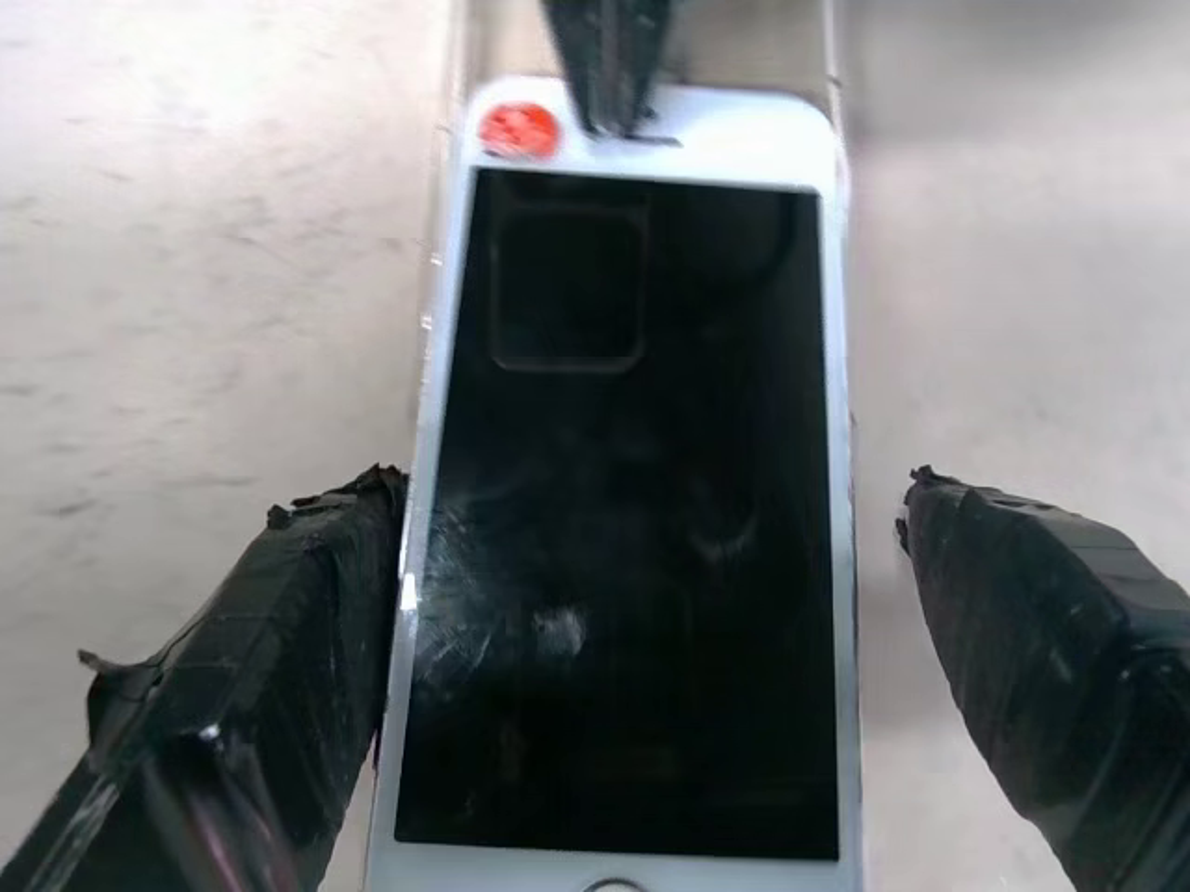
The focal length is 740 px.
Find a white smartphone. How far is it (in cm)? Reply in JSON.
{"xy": [625, 714], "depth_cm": 8.6}
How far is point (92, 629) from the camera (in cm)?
10.9
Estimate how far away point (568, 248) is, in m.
0.100
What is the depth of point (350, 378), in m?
0.115
